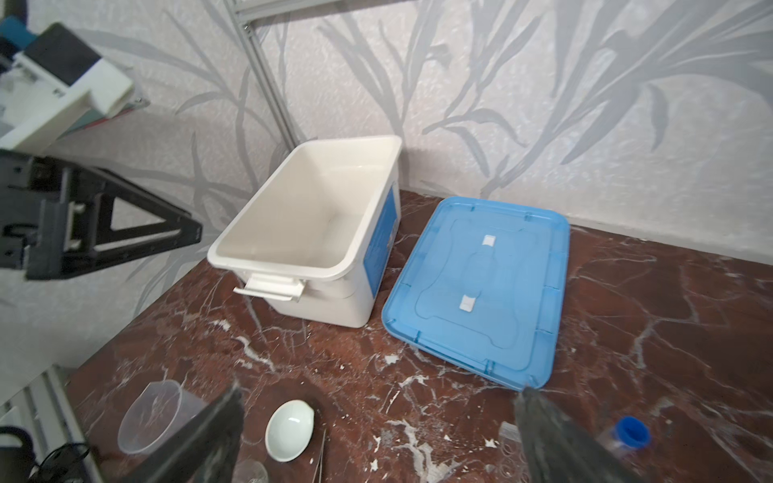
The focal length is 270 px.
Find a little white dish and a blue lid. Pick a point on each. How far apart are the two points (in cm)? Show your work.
Little white dish: at (291, 423), depth ~ 37.2 cm
Blue lid: at (476, 297), depth ~ 44.7 cm
Difference in the image plane ~ 31.7 cm
Depth difference = 44.7 - 37.2 = 7.5 cm
Distance = sqrt(difference in the image plane**2 + depth difference**2) = sqrt(31.7**2 + 7.5**2) = 32.6 cm
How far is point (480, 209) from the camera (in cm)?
57.9
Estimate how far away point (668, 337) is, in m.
0.36
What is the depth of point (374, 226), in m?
0.43
